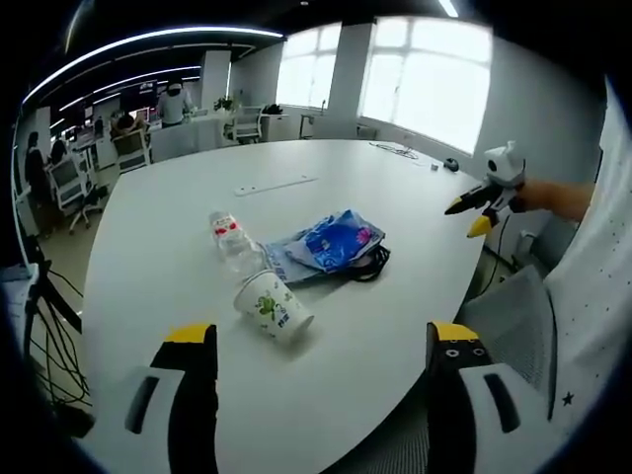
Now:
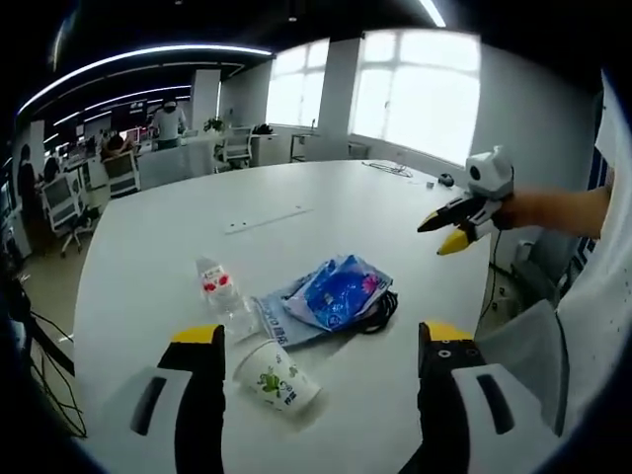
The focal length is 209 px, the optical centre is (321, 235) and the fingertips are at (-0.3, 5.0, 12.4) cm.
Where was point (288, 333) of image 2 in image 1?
[288, 273]
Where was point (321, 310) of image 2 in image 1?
[318, 253]
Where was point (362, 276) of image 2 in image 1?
[358, 229]
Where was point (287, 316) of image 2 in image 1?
[289, 260]
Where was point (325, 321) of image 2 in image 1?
[321, 262]
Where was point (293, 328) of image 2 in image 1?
[293, 269]
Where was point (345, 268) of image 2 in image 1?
[342, 221]
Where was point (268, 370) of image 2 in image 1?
[265, 294]
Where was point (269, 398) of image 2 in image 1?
[264, 322]
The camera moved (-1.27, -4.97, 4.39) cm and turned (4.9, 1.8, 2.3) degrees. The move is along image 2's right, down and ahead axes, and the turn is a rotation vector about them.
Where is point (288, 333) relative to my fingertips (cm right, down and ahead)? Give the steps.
In image 1: (288, 273)
Lens distortion: too large to triangulate
Depth ≈ 26.9 cm
Right of the camera ≈ -4.6 cm
Down from the camera ≈ 13.8 cm
From the fingertips = (right, down, depth) - fingertips = (-4.6, 13.8, 26.9) - (-0.3, 5.0, 12.4) = (-4.3, 8.8, 14.5) cm
Would closing now pinch that exact spot? no
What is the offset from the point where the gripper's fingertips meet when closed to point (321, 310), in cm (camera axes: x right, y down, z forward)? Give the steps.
In image 1: (318, 253)
Lens distortion: too large to triangulate
Depth ≈ 28.4 cm
Right of the camera ≈ 0.0 cm
Down from the camera ≈ 10.7 cm
From the fingertips = (right, down, depth) - fingertips = (0.0, 10.7, 28.4) - (-0.3, 5.0, 12.4) = (0.3, 5.7, 16.0) cm
Would closing now pinch that exact spot? no
